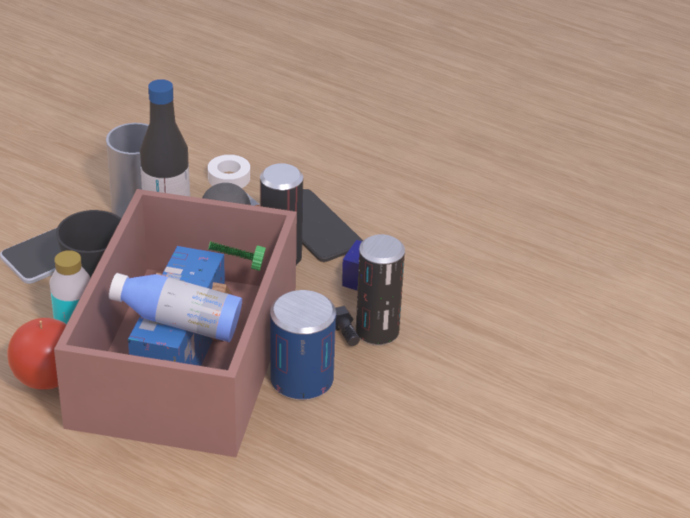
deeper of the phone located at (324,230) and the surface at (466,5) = surface at (466,5)
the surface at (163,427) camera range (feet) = 6
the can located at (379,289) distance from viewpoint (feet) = 6
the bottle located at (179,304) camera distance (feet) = 6
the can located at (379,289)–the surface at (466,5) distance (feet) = 3
